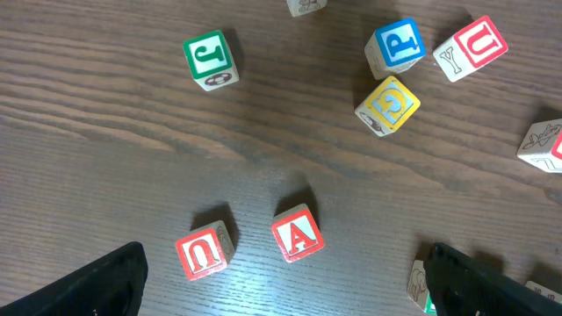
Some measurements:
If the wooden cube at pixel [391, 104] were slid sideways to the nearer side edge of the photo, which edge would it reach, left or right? Right.
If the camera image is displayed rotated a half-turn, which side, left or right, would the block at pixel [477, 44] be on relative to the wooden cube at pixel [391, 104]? Left.
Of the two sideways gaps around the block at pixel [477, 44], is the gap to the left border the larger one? Yes.
